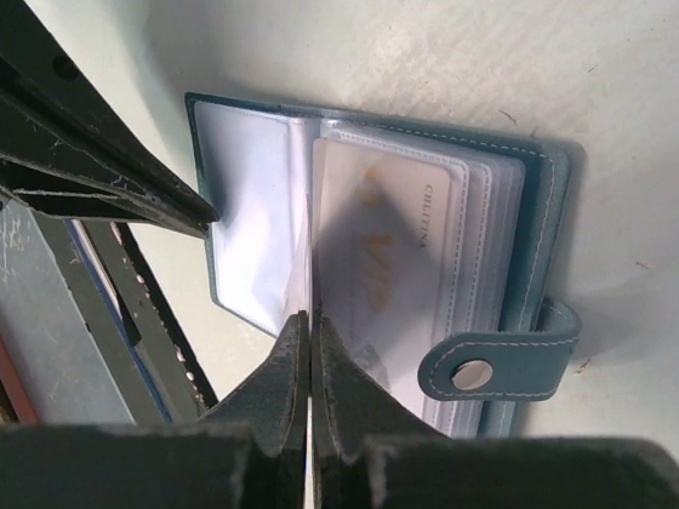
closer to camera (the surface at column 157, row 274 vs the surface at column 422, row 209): surface at column 422, row 209
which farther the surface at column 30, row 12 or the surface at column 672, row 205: surface at column 30, row 12
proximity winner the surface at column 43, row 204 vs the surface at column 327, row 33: surface at column 327, row 33
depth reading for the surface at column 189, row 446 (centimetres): 3.2
